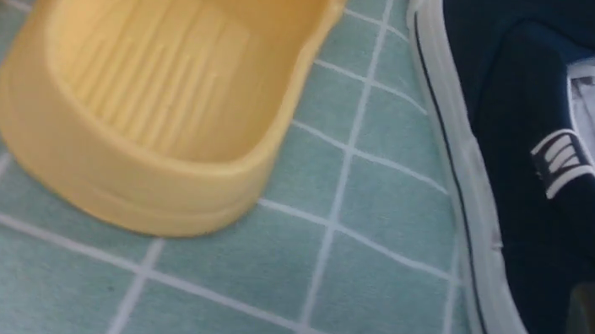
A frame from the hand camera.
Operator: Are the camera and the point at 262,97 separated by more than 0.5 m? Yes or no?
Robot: No
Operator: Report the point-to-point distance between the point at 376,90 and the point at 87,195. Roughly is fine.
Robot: From the point at 376,90 to the point at 87,195 it is 0.13 m.
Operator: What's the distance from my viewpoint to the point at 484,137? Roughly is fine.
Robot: Relative to the camera, the point at 484,137 sits at a depth of 0.26 m.
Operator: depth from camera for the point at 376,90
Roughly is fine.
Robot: The point at 376,90 sits 0.30 m from the camera.
